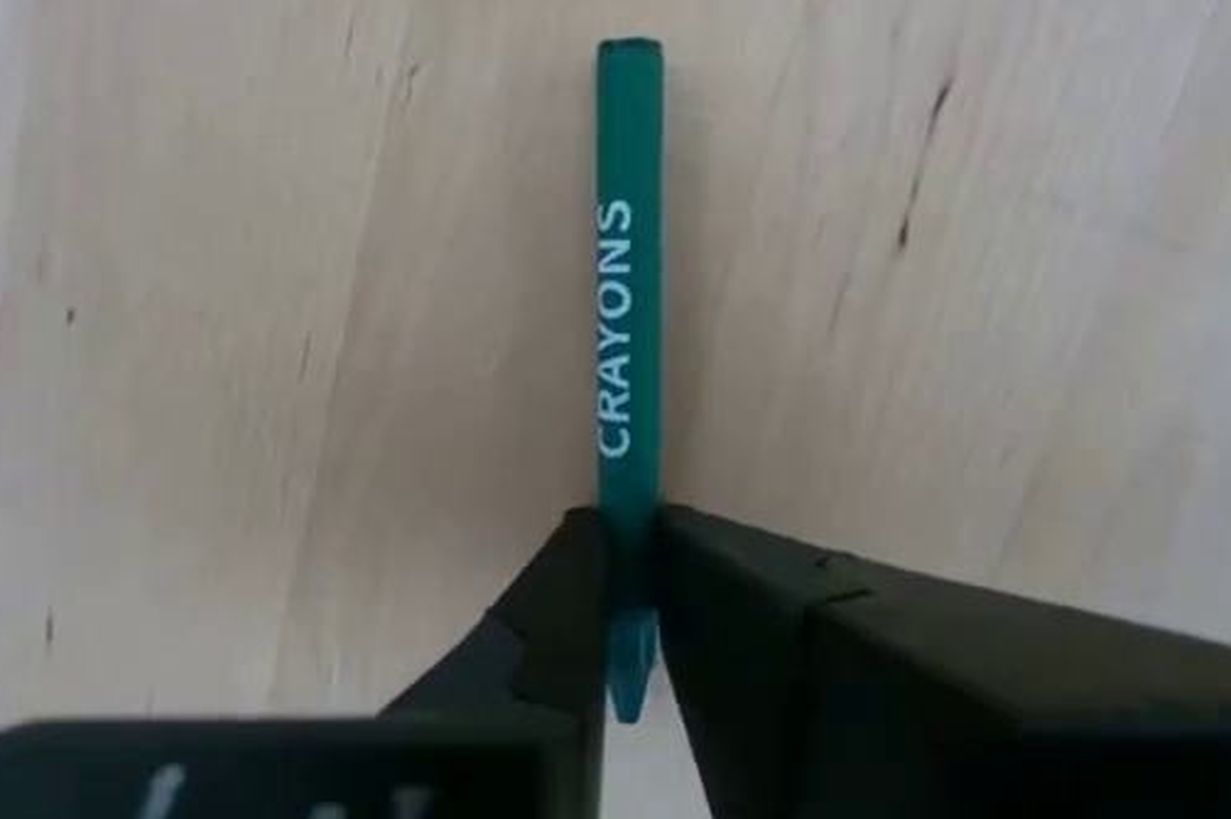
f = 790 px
real length of the teal crayon?
=> 3.2 inches
